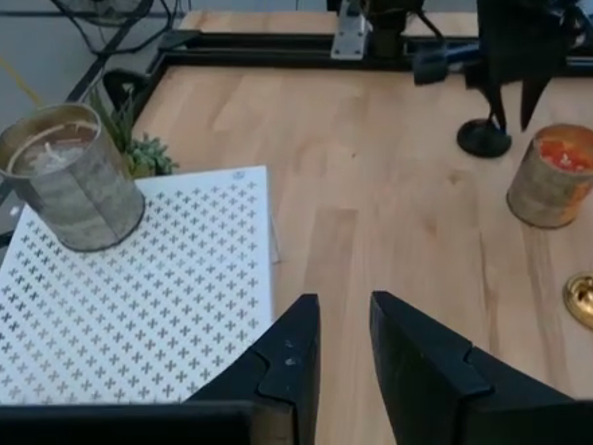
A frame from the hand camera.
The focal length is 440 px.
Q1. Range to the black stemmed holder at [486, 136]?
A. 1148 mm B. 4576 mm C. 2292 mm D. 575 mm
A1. D

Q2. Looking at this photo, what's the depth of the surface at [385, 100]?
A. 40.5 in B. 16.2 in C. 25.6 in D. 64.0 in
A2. C

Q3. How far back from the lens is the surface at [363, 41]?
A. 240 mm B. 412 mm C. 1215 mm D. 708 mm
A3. D

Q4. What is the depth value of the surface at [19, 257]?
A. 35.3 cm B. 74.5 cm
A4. A

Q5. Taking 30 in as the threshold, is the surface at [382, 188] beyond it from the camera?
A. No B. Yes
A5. A

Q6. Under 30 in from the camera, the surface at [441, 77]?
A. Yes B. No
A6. A

